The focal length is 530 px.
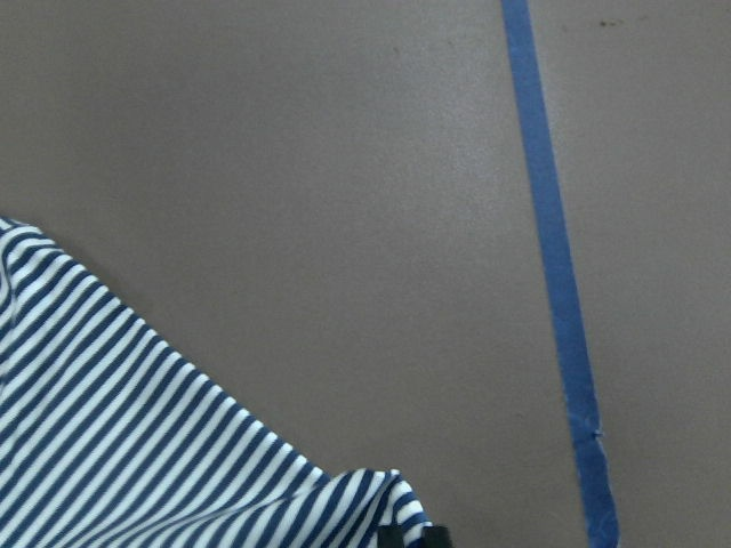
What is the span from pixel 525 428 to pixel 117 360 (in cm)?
14.0

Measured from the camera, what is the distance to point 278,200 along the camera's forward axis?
7.75 inches

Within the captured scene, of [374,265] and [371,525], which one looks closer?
[371,525]

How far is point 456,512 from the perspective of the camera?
170mm

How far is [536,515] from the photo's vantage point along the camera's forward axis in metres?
0.168

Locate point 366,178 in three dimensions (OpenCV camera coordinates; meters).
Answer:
(0.000, -0.035, 0.197)

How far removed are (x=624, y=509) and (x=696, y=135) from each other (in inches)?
5.26

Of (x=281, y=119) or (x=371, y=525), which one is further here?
(x=281, y=119)

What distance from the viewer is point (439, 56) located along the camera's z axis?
206mm

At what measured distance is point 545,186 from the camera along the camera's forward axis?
191mm

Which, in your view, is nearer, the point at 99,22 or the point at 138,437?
the point at 138,437

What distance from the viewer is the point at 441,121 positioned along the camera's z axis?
20.0 centimetres

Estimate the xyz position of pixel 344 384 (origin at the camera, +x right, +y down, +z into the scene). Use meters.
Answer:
(-0.008, 0.038, 0.181)

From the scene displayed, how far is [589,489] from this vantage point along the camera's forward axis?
0.169m

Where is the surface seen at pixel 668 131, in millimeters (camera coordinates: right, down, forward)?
(110, -51, 193)

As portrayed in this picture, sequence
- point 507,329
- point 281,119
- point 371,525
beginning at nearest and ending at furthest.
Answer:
point 371,525 → point 507,329 → point 281,119

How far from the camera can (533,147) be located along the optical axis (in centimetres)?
19.5

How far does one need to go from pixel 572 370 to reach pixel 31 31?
25.2cm

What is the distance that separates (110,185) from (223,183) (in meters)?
0.044

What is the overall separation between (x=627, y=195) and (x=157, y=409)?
7.09 inches

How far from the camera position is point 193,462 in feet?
0.567

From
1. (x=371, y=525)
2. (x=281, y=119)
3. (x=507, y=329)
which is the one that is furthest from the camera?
(x=281, y=119)

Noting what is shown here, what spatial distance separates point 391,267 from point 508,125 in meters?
0.070
